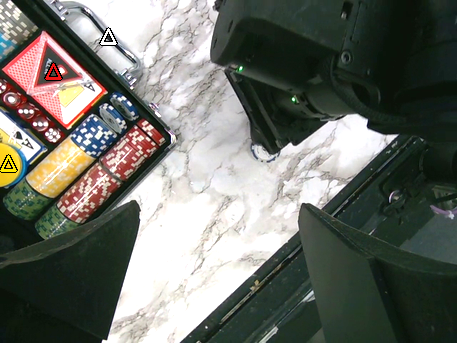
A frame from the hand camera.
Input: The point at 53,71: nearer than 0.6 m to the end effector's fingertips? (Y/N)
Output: Y
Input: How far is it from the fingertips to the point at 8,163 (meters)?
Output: 0.294 m from the fingertips.
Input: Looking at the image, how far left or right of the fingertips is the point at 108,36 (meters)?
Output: Approximately 0.148 m to the left.
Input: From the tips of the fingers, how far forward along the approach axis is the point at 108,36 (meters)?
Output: The point at 108,36: 0.277 m.
